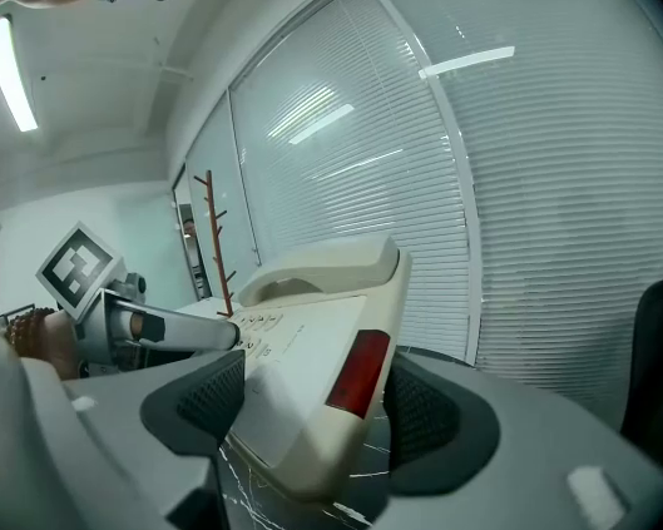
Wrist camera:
Say how far point (186, 107) is from point (276, 239). (in cm) Round it. Number only.
Answer: 245
How far is point (276, 239) from me, looking through this camera? (in cm) Round it. Number only.
Answer: 121
How far is point (480, 332) away from point (266, 221)? (in cm) Round it. Number only.
Answer: 133
Could you tell me how far apart point (272, 202) and point (479, 179) really are? (in cm) Round it. Number only.
Answer: 108
Camera distance of point (479, 179)? (in cm) Round it. Number only.
Answer: 54
Point (212, 218) is how far from the camera? (in cm) Round it. Number only.
Answer: 115
